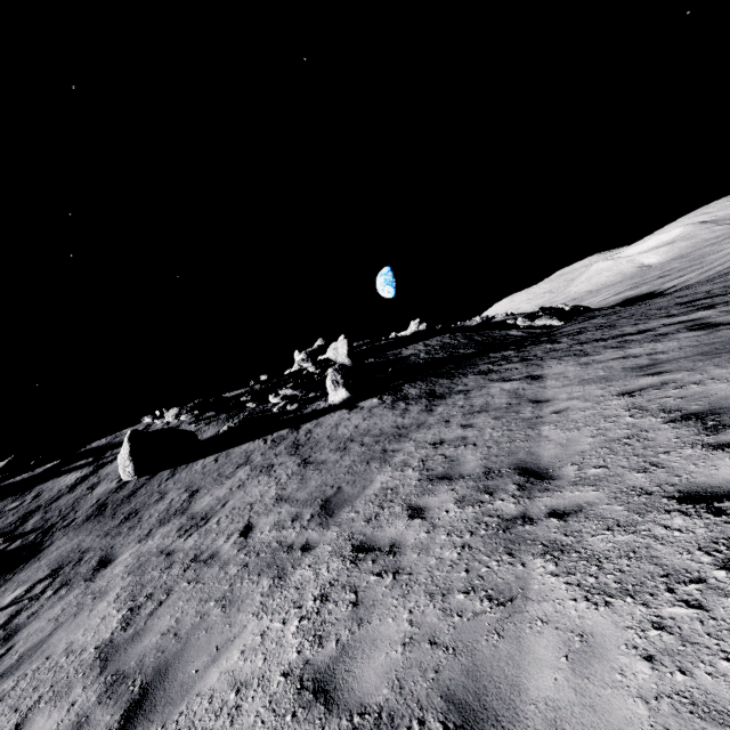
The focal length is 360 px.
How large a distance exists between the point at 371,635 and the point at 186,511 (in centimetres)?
918

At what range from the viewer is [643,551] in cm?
317

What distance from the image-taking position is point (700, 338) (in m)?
9.14

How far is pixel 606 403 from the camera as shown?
7.07 m

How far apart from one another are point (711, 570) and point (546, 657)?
1377 millimetres

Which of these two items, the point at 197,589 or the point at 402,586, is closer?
the point at 402,586

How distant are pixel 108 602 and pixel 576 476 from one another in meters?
8.61

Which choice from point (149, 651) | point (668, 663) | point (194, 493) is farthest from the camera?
point (194, 493)

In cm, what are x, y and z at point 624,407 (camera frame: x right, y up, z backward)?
(459, -76, -646)

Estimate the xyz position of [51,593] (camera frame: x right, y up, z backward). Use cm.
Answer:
(-734, -536, -855)

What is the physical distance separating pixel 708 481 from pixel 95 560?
12696mm

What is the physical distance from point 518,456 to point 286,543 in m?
4.48

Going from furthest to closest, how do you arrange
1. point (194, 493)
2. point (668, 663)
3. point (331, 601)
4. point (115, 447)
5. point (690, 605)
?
point (115, 447) → point (194, 493) → point (331, 601) → point (690, 605) → point (668, 663)

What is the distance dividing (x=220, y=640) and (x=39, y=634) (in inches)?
198

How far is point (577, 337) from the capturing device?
17.2 meters

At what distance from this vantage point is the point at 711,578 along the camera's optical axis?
264cm

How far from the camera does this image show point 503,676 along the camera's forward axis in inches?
105

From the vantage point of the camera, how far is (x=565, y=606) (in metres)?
3.01

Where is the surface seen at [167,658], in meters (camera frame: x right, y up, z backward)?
(-2.59, -3.84, -4.77)

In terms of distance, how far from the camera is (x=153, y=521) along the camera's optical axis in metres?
10.9

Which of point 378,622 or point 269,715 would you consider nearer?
point 269,715

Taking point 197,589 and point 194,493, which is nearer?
point 197,589

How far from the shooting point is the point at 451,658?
2994 mm
